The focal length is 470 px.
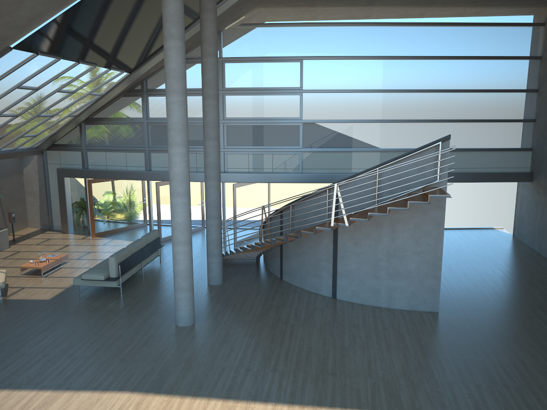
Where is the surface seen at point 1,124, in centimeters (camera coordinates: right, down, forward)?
(-694, -206, 1208)

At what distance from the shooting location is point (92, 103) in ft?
46.9

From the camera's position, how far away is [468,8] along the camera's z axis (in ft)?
45.9

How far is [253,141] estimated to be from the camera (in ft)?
48.3

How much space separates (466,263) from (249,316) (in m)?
6.74

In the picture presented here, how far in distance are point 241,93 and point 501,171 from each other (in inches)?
334

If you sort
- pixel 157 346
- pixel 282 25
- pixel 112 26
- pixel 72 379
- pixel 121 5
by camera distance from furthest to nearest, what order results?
pixel 282 25, pixel 112 26, pixel 121 5, pixel 157 346, pixel 72 379

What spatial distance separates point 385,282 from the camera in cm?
993

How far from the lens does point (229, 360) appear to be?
25.9ft

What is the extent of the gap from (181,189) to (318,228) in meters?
2.68

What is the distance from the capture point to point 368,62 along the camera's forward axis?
46.4ft

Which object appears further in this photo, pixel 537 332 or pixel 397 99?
pixel 397 99

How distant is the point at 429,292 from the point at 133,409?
6144mm

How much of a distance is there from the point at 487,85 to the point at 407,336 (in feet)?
30.4

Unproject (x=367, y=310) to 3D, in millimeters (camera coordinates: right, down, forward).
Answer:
(1966, 2211, 9878)

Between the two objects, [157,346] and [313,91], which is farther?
[313,91]

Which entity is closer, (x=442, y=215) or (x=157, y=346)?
(x=157, y=346)

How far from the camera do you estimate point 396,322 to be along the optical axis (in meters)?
9.31

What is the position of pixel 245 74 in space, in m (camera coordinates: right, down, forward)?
(-0.85, -3.97, 14.38)

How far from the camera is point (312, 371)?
7519 millimetres

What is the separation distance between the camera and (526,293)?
35.5ft

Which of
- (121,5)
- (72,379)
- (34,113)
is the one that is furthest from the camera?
(34,113)

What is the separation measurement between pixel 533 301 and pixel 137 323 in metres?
8.45
